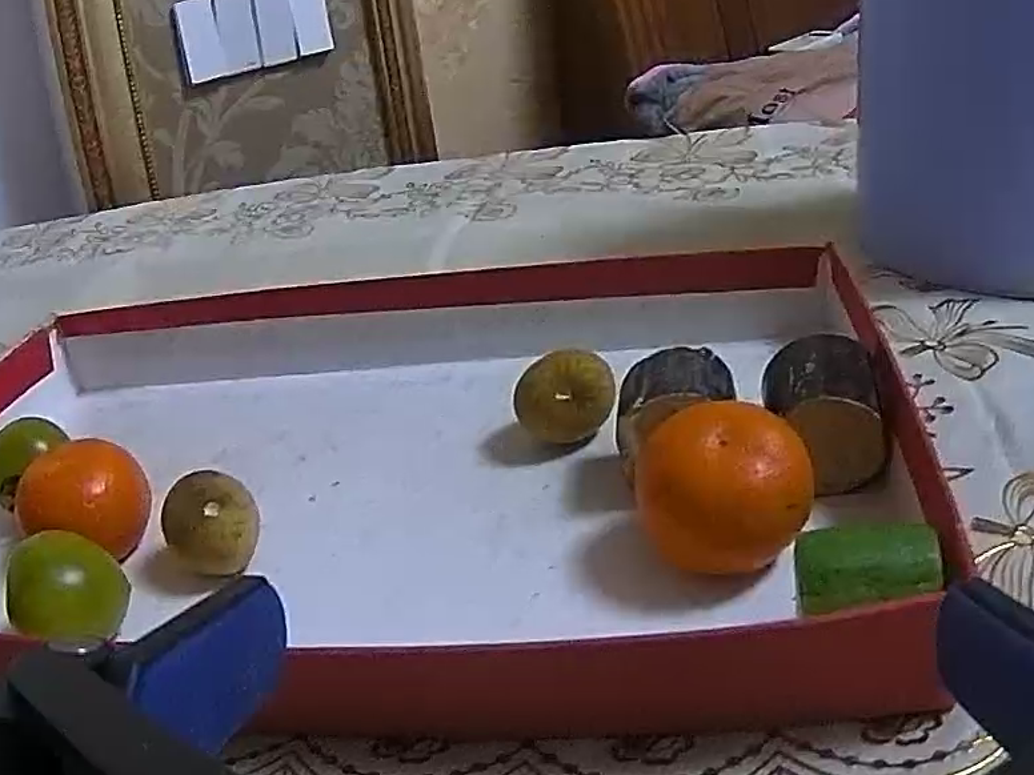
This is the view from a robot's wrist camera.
Operator: Regardless of apparent size in the photo, which is smaller, the yellow-green fruit at pixel x=568, y=392 or the orange at pixel x=722, y=469?
a: the yellow-green fruit
b: the orange
Robot: a
Operator: Picture the camera frozen in place: which way must the dark cylindrical chunk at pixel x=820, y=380 move to reach the horizontal centre of the image?
a: left
b: right
Robot: a
Operator: Is the yellow-green fruit at pixel x=568, y=392 found to the left or right of the dark cylindrical chunk in this wrist-cam image?
a: left
b: right
Robot: a
Operator: Relative to the dark cylindrical chunk at pixel x=820, y=380, where is the orange at pixel x=722, y=469 along the camera's left/right, up/down and forward/back axes?
a: right 3.0cm, down 1.9cm, back 3.2cm
b: left 3.0cm, down 1.9cm, back 3.2cm
Robot: b
